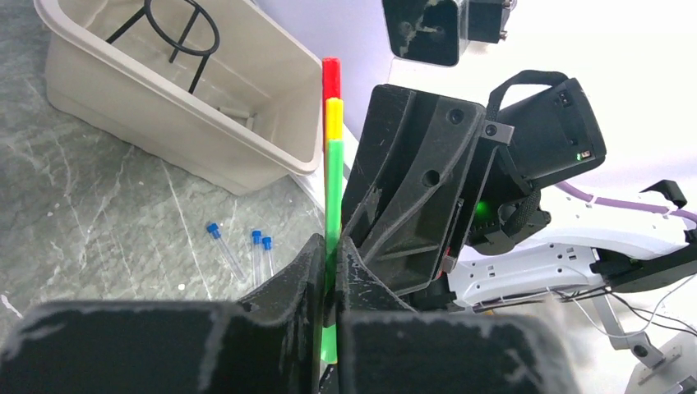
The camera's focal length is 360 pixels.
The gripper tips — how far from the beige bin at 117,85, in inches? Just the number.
11.8

